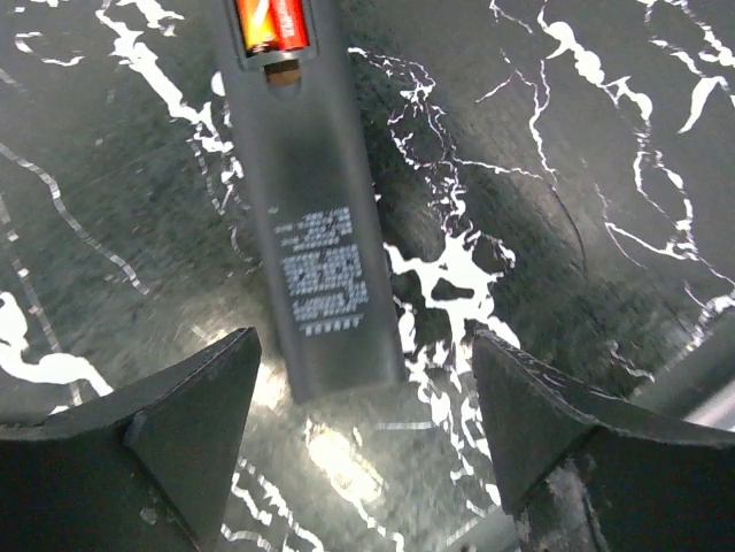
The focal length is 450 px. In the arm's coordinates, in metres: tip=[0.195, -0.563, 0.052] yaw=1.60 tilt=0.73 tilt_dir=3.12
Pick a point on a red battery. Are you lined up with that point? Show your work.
Red battery: at (292, 33)
Going straight down, the gripper lands at: (361, 324)
Error right in the image ≈ -0.024 m
Error up in the image ≈ 0.100 m
Image right, in the arm's axes = (cos(yaw), sin(yaw)) = (cos(1.60), sin(1.60)) = (-0.029, 1.000)
Image up, in the arm's axes = (-sin(yaw), cos(yaw)) = (-1.000, -0.029)
Move = error right × image right + error up × image up = -0.024 × (-0.029, 1.000) + 0.100 × (-1.000, -0.029) = (-0.099, -0.027) m
New position = tip + move = (0.195, -0.563) + (-0.099, -0.027) = (0.096, -0.590) m
Length of the move = √((-0.099)² + (-0.027)²) = 0.103 m
Lined up (within 0.02 m)? 0.103 ≥ 0.02, so no
